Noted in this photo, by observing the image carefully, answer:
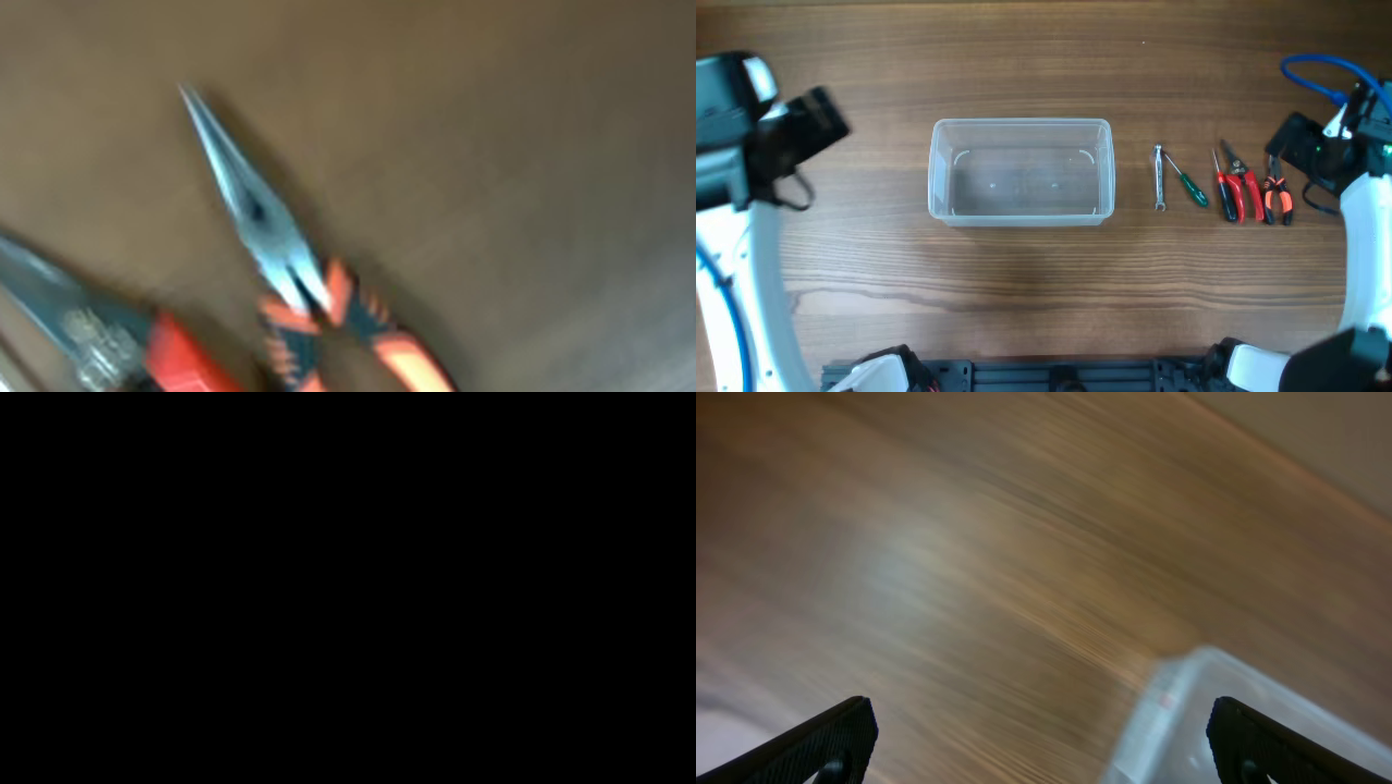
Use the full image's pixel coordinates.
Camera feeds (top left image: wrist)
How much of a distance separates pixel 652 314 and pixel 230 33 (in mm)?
172

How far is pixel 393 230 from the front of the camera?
262mm

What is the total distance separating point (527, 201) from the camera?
26.6 cm

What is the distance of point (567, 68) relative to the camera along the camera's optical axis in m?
0.272

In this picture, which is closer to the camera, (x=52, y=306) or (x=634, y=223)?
(x=52, y=306)

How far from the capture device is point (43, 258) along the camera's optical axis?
253 millimetres

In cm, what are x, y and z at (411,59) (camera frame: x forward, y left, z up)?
(26.9, -2.1, 4.7)

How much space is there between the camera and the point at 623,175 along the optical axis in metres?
0.268

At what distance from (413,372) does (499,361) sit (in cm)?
3.5

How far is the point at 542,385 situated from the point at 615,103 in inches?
3.88

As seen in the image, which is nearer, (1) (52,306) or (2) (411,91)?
(1) (52,306)

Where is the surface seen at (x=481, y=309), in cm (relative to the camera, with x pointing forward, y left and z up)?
(26.1, -4.4, -3.9)

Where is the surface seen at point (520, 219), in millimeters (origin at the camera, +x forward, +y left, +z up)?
(265, -57, -8)

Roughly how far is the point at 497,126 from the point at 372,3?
0.199ft

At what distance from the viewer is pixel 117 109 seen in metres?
0.262

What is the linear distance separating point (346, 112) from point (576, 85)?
0.255 feet

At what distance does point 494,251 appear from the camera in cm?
26.3

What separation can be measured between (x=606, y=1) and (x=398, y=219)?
0.102m

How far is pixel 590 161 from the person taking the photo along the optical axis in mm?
268

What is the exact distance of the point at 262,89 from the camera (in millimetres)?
266
